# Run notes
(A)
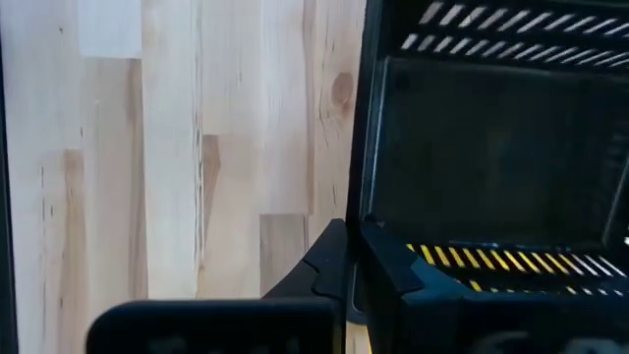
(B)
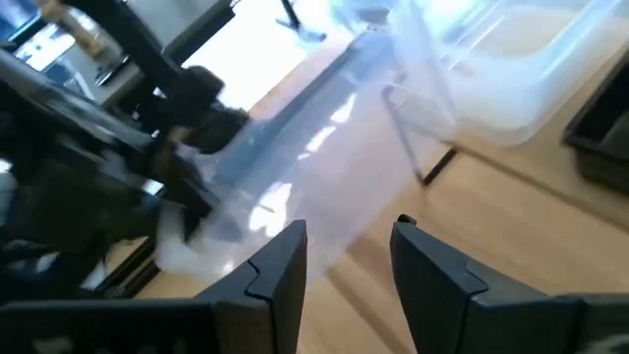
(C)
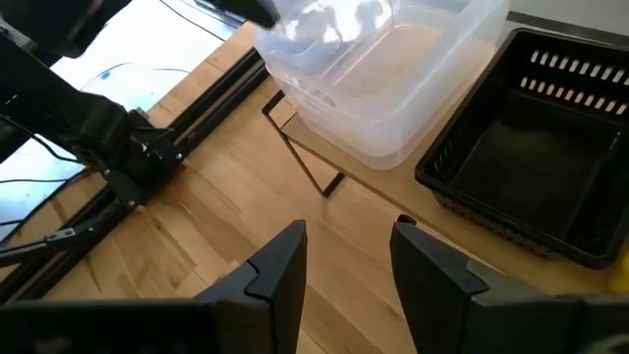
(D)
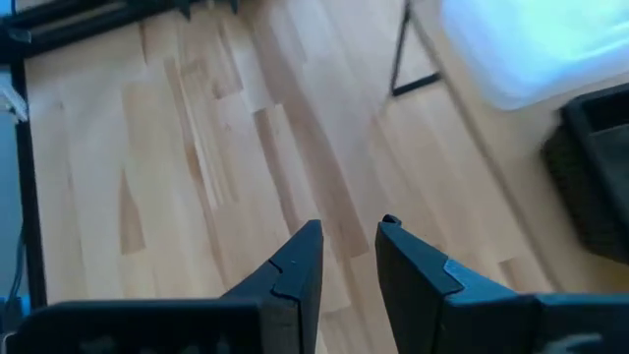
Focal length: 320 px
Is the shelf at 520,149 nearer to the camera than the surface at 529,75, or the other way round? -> surface at 529,75
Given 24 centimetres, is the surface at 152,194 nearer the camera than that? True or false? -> false
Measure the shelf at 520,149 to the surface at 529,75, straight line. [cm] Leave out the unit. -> 22.2
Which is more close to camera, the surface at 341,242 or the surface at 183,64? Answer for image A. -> surface at 341,242
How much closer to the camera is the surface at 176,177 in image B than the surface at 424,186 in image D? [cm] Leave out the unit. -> 17.7
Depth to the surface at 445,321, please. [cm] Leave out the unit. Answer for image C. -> 6.9
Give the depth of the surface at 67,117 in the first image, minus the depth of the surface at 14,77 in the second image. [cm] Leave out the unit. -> 7.4
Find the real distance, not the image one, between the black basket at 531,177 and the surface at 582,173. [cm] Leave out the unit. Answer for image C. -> 3.3
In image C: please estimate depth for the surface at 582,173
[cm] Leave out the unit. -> 23.7
